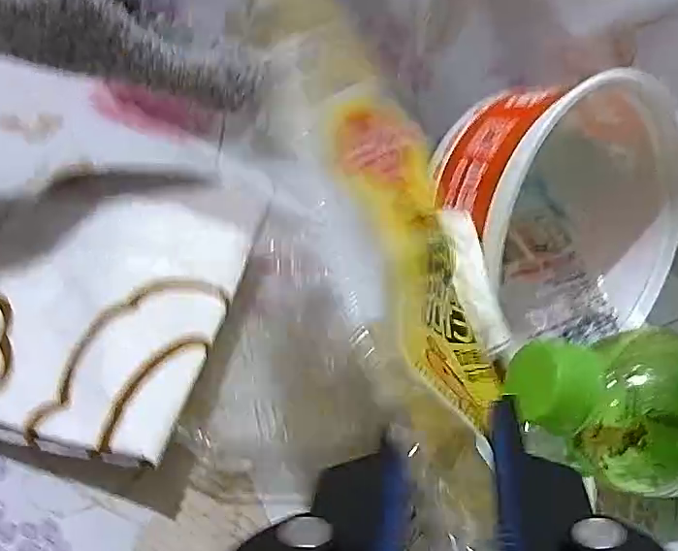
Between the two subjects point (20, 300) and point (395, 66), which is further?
point (395, 66)

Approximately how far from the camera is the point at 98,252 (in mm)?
217

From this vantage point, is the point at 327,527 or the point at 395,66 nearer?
the point at 327,527

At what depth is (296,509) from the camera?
7.58 inches

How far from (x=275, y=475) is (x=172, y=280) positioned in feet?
0.251

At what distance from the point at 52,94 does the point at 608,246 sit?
372mm

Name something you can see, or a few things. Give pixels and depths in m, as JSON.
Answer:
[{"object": "green plastic bottle", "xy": [674, 412], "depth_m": 0.187}]

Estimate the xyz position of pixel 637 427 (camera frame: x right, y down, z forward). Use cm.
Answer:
(10.5, 5.5, 18.9)

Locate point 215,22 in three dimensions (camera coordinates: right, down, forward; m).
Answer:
(-0.082, -0.156, 0.347)

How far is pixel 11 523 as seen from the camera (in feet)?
0.501

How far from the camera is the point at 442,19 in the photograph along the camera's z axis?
0.293 metres

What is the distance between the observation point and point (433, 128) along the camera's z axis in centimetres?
33.0

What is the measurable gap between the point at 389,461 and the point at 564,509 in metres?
0.030

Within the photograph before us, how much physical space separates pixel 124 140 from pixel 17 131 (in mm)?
70

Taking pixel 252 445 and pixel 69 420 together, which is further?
pixel 252 445

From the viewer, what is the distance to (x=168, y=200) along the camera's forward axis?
0.244 m

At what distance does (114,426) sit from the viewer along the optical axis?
15.9cm

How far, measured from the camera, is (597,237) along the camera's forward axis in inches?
12.61
